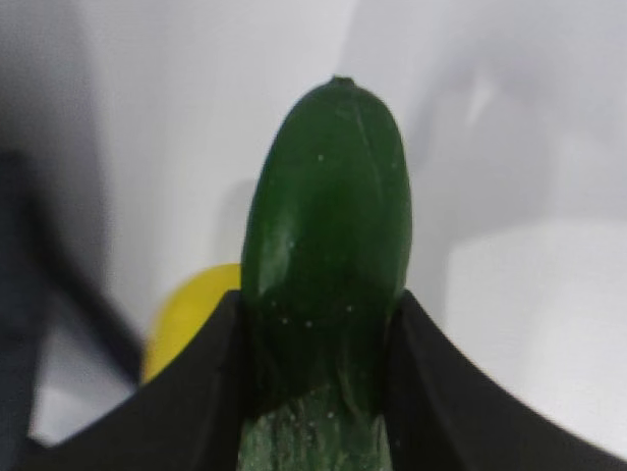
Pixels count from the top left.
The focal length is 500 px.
From the lens, the surface at x=354, y=337 is about 10.0 cm away.
The actual distance between the surface at x=354, y=337 and the surface at x=53, y=115 is close to 13.4 cm.
The offset in depth of the surface at x=146, y=298 relative to the surface at x=322, y=402 is 8.2 cm.
For the surface at x=56, y=242 versus the surface at x=342, y=306, closer to the camera is the surface at x=342, y=306.
Along the camera's viewing axis, the surface at x=308, y=270 is 9.6 cm out.
The actual distance between the surface at x=146, y=298 and the surface at x=342, y=306 is close to 11.0 cm.
As far as I can tell, the surface at x=53, y=115 is 17.1 cm from the camera.
Between the surface at x=322, y=402 and the surface at x=56, y=242, the distance is 14.2 cm.
